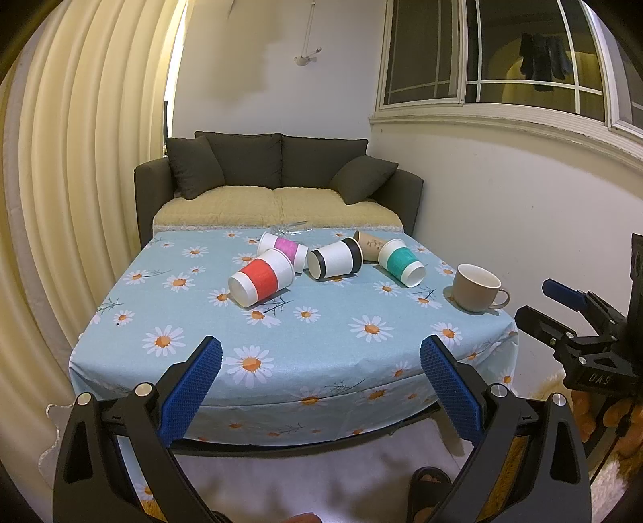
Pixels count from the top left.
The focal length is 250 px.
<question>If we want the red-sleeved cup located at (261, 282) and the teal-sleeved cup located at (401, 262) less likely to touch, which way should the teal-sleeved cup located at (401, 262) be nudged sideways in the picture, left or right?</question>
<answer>right</answer>
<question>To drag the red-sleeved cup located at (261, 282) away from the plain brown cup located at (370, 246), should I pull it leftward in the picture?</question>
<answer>yes</answer>
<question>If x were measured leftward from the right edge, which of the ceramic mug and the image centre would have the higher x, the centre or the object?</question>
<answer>the centre</answer>
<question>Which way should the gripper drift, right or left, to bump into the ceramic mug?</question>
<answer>right</answer>
